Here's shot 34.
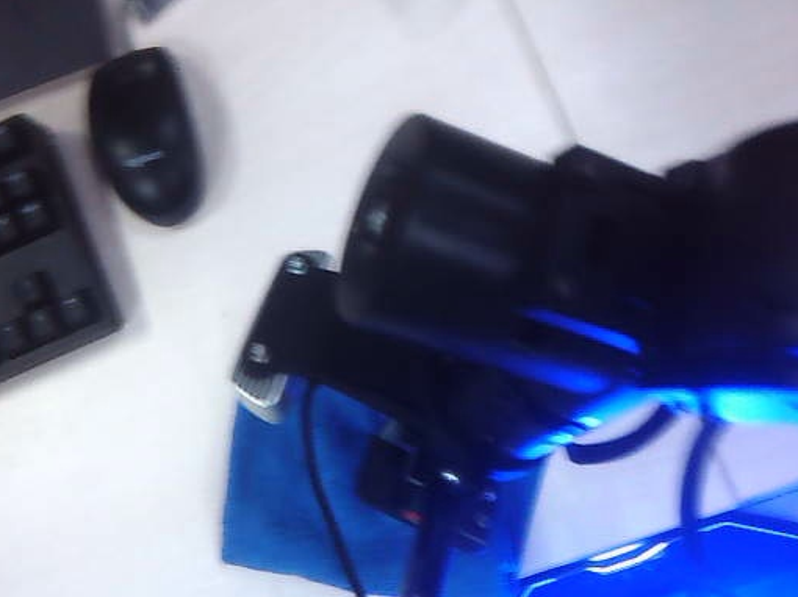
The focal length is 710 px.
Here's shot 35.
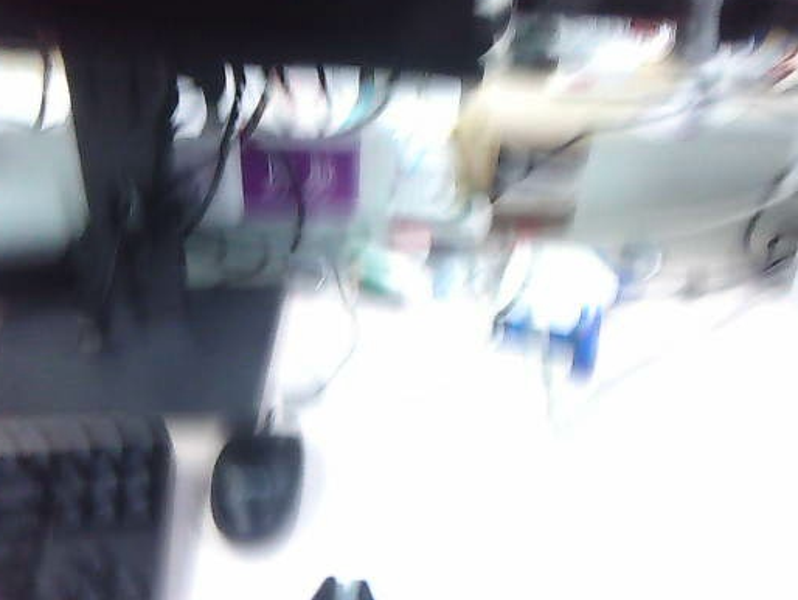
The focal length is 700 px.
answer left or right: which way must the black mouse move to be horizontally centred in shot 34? right
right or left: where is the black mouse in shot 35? left
